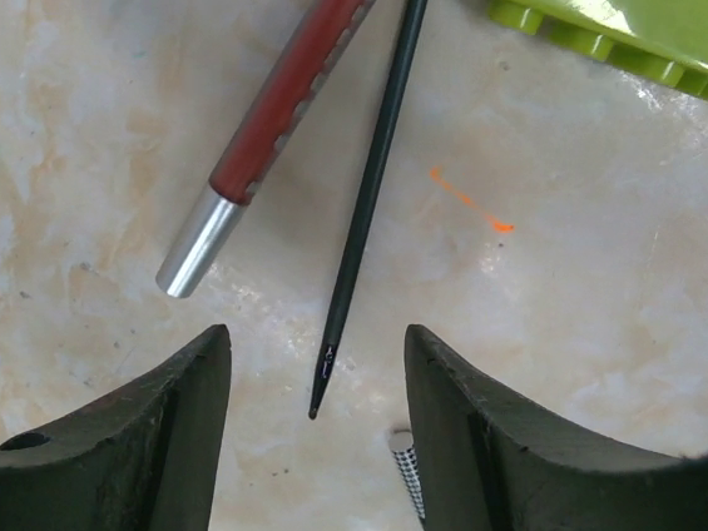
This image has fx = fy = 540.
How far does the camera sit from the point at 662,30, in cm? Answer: Looks like 10.6 cm.
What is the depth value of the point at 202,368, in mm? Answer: It's 109 mm away.
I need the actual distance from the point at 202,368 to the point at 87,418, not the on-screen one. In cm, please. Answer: My estimate is 2.9 cm.
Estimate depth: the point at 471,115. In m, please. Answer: Maybe 0.147 m.
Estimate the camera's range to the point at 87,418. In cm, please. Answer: 8.1 cm, roughly.
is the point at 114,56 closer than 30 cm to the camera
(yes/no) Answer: Yes.
